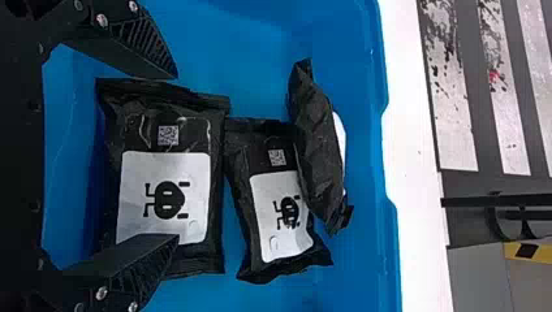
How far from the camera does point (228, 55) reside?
268 mm

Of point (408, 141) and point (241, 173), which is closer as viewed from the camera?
point (241, 173)

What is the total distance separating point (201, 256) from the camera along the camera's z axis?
204 mm

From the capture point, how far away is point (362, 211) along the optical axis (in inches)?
9.60

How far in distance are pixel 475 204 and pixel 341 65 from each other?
1.355m

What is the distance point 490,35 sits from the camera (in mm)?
2243

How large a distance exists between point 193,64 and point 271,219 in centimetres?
15.2

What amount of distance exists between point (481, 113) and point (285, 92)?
2208 millimetres

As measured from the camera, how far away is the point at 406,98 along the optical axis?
39.7 cm

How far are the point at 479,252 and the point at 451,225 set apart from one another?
0.282m

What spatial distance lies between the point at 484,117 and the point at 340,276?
2268 mm

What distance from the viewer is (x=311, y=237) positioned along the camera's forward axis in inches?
9.37

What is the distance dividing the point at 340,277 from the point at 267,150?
12.9cm

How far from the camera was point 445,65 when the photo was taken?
1865 millimetres

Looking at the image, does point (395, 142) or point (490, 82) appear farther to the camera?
point (490, 82)

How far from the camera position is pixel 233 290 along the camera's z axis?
23.1cm

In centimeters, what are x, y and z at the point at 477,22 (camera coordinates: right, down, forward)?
(153.0, -103.0, 218.0)

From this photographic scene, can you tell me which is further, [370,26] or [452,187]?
[452,187]

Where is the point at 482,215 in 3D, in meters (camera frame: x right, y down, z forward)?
(1.283, 0.385, 1.780)

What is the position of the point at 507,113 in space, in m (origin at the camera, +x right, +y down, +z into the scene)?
(1.745, -0.317, 2.157)

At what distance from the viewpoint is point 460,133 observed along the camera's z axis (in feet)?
5.932

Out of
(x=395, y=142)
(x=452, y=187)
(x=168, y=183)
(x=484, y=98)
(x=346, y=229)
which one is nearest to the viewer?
(x=168, y=183)

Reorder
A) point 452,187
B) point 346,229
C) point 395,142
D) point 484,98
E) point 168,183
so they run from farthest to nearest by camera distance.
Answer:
point 484,98, point 452,187, point 395,142, point 346,229, point 168,183
